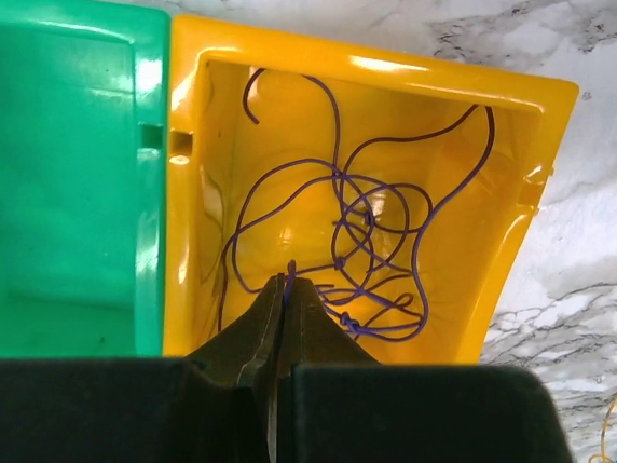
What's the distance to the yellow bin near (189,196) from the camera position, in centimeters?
That's 13.4 cm.
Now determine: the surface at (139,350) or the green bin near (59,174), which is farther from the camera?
The green bin near (59,174) lies farther out.
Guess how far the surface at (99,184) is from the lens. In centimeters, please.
The camera is 21.2 cm from the surface at (99,184).
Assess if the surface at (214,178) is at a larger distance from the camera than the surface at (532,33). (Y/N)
N
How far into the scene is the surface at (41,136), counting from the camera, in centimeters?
It's about 20.2 cm away.
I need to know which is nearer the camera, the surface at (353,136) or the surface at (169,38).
The surface at (169,38) is nearer.
